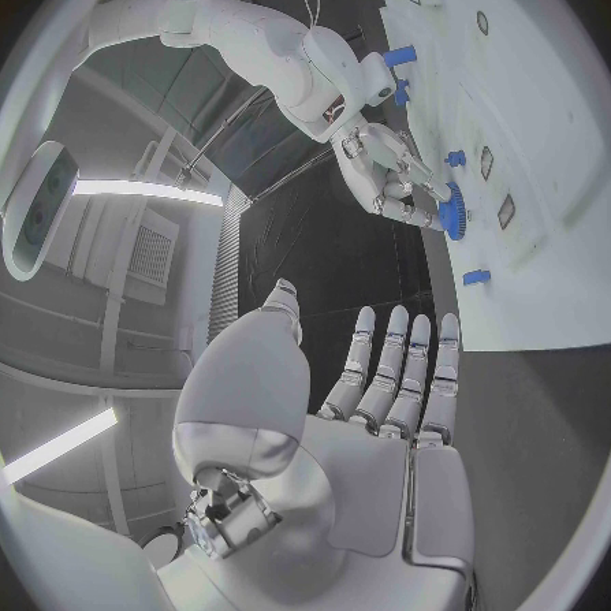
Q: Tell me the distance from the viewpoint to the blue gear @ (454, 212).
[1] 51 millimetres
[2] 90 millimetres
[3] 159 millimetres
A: 3
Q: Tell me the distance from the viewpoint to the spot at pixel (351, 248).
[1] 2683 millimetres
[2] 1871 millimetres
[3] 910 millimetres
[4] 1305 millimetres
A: 3
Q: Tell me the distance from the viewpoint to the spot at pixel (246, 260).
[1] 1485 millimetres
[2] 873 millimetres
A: 1
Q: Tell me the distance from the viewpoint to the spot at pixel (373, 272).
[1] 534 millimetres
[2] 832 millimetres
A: 2
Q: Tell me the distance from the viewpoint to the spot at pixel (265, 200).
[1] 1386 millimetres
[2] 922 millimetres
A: 1
